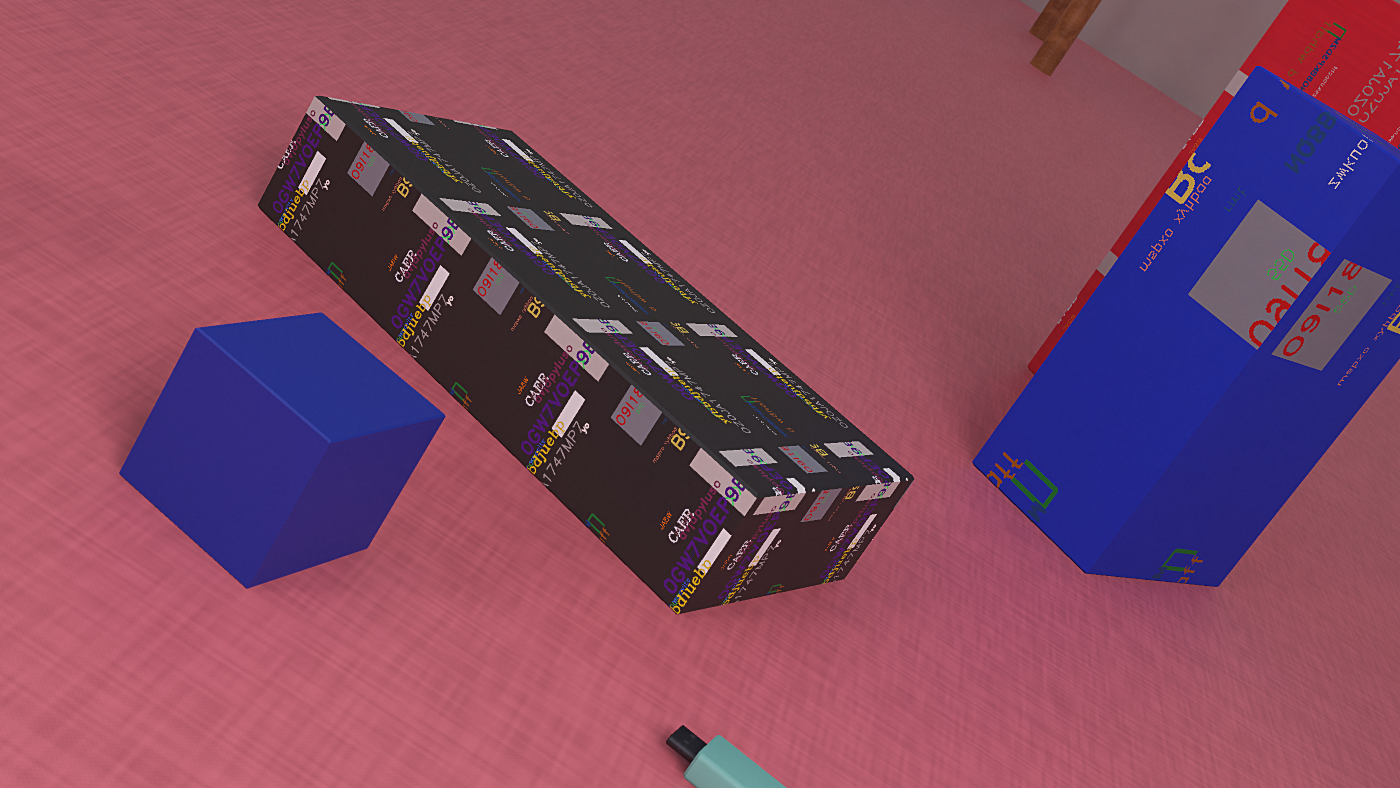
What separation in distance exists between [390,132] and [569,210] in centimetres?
5.8

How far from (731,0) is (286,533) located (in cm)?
98.2

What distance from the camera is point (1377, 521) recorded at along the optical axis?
3.202 feet

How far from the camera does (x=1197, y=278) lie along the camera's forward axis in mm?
616

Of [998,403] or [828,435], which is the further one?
[998,403]

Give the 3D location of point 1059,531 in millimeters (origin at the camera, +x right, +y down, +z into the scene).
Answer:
(125, 48, 639)

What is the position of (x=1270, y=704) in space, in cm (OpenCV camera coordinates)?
(19.3, 10.5, 62.1)

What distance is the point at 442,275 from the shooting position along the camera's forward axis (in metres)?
0.47

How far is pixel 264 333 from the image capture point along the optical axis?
358mm

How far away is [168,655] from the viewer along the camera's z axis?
317mm

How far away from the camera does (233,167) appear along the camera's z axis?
1.709ft

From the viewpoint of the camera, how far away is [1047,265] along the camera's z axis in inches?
42.54

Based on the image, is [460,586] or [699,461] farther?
[699,461]

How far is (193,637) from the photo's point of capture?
0.33 metres

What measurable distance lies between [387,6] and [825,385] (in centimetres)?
25.9

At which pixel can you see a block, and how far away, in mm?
(279, 444), 340 mm

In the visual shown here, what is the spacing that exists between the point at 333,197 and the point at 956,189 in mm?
692

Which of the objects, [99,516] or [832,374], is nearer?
[99,516]
